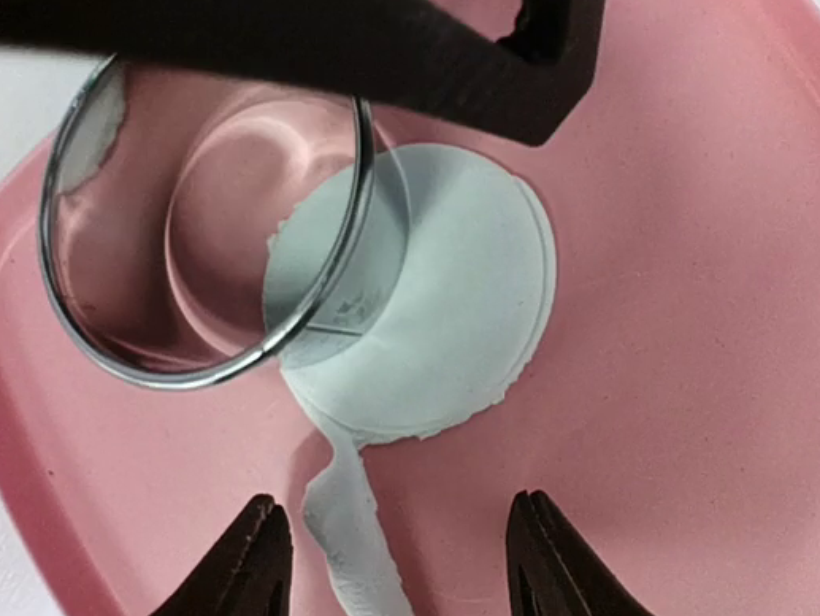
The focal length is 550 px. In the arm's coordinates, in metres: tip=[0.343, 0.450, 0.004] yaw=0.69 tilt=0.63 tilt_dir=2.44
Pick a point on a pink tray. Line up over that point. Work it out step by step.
Pink tray: pixel (733, 334)
Spot straight below the gripper: (418, 507)
Offset right in the image ~ 0.064 m
Offset up in the image ~ 0.032 m
Image right, in the arm's axes = (cos(yaw), sin(yaw)) = (cos(0.69), sin(0.69)) = (0.771, 0.637)
Image up, in the arm's axes = (-sin(yaw), cos(yaw)) = (-0.637, 0.771)
Move = offset right * image right + offset up * image up = 0.064 * (0.771, 0.637) + 0.032 * (-0.637, 0.771) = (0.029, 0.065) m
Target = tip + move = (0.343, 0.450) + (0.029, 0.065) = (0.372, 0.515) m
Length of the move = sqrt(0.029**2 + 0.065**2) = 0.071 m
Lined up to begin with (within 0.02 m)? 0.071 >= 0.02, so no
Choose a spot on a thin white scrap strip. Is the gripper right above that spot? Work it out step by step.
Thin white scrap strip: pixel (349, 534)
Spot straight below the gripper: (418, 507)
Offset right in the image ~ -0.014 m
Offset up in the image ~ -0.007 m
Image right, in the arm's axes = (cos(yaw), sin(yaw)) = (cos(0.69), sin(0.69)) = (0.771, 0.637)
Image up, in the arm's axes = (-sin(yaw), cos(yaw)) = (-0.637, 0.771)
Move = offset right * image right + offset up * image up = -0.014 * (0.771, 0.637) + (-0.007) * (-0.637, 0.771) = (-0.006, -0.014) m
Target = tip + move = (0.343, 0.450) + (-0.006, -0.014) = (0.337, 0.436) m
Length of the move = sqrt((-0.006)**2 + (-0.014)**2) = 0.015 m
Lined up (within 0.02 m)? 0.015 < 0.02, so yes
